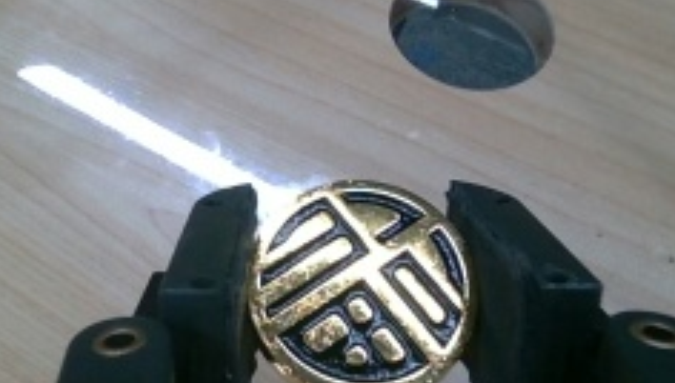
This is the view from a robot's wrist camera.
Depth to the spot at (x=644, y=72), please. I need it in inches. About 7.5 inches from the camera.
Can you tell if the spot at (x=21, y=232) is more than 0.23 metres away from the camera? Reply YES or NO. NO
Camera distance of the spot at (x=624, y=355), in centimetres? Its depth is about 6.7 centimetres.
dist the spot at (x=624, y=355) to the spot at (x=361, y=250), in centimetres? Around 3.4 centimetres.
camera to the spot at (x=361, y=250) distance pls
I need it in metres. About 0.086 metres.
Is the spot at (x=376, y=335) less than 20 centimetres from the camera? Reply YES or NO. YES
